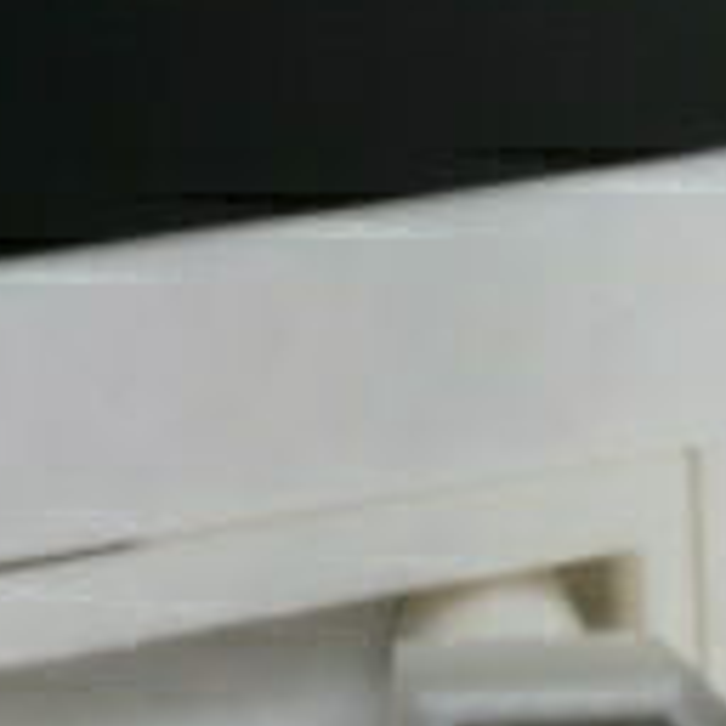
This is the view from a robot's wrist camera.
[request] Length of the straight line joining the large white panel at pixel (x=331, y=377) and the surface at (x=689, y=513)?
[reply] approx. 46 millimetres
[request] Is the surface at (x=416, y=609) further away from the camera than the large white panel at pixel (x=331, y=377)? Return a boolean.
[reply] true
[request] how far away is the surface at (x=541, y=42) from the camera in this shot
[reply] approx. 135 millimetres
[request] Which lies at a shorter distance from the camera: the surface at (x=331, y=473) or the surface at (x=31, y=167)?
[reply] the surface at (x=331, y=473)
